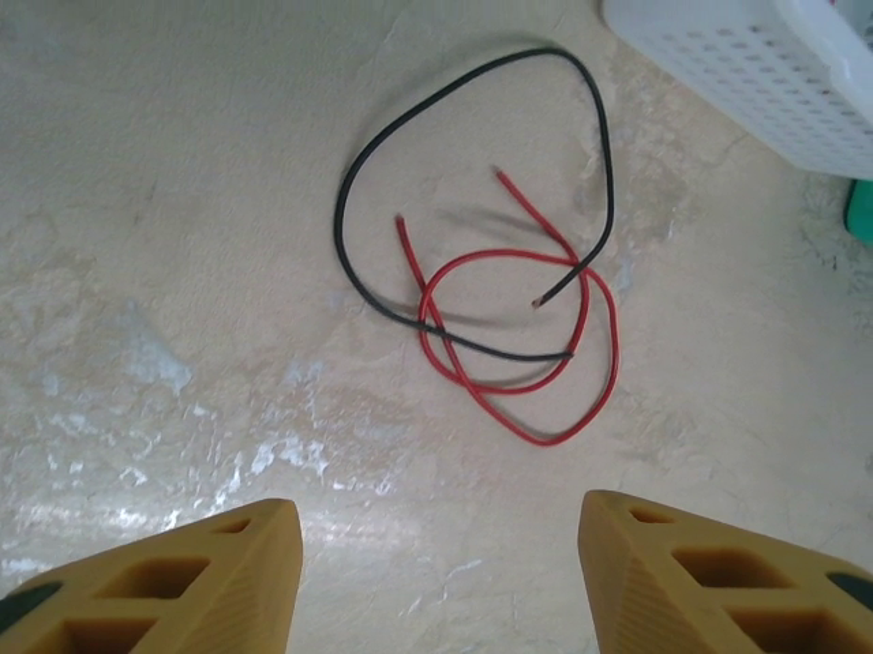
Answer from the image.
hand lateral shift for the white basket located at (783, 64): Right by 0.135 metres
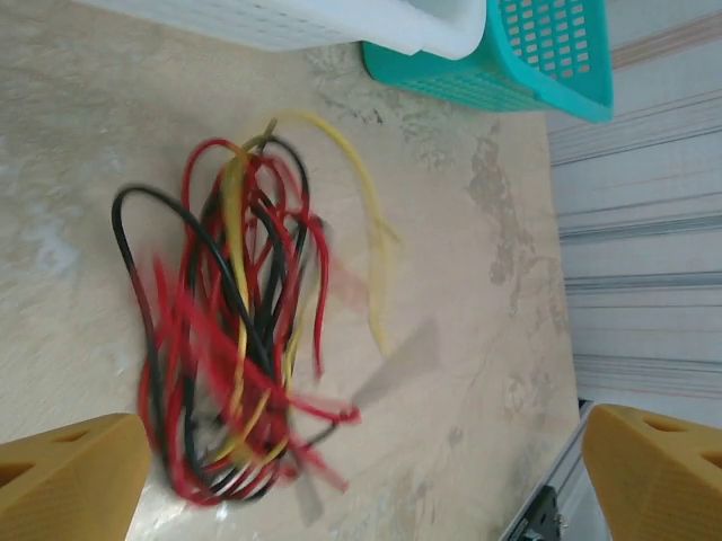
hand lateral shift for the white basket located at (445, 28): Right by 0.032 metres
